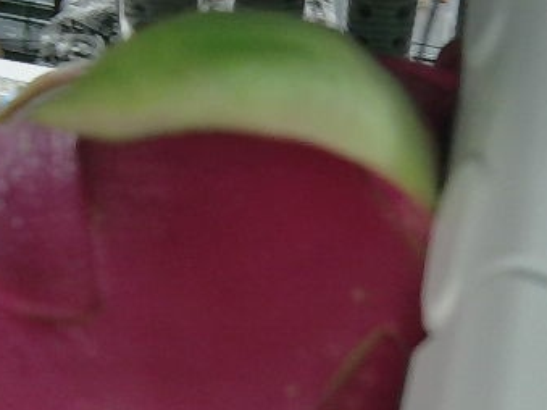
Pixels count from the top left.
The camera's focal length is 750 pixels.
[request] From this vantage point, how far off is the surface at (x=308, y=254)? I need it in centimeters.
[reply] roughly 8.0 cm
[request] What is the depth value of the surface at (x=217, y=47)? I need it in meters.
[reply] roughly 0.082 m
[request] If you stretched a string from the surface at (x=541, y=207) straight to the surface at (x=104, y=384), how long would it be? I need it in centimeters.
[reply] roughly 4.9 cm
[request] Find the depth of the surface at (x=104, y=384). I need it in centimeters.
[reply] roughly 8.2 cm
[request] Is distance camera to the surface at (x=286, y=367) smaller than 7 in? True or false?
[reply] true
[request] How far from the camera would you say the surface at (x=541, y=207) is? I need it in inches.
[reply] roughly 2.6 in
